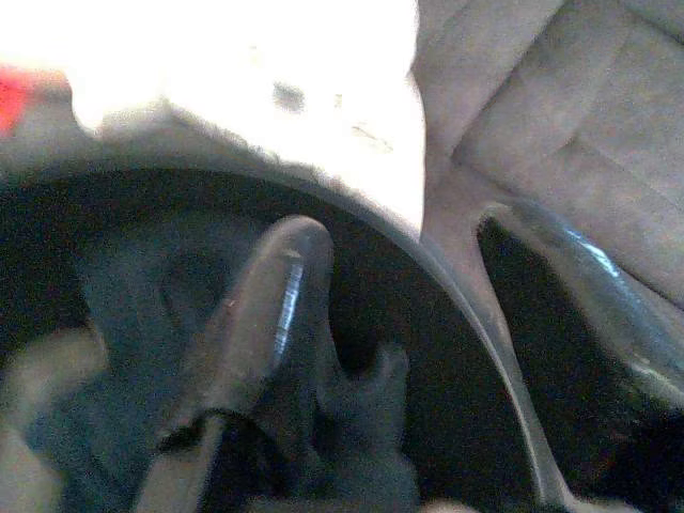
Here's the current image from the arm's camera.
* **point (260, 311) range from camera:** 6.3 centimetres.
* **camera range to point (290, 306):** 6.6 centimetres.
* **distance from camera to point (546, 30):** 67.2 centimetres.
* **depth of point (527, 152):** 70.7 centimetres.
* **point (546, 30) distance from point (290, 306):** 77.0 centimetres.
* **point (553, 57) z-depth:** 67.3 centimetres.
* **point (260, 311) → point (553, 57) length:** 76.2 centimetres.
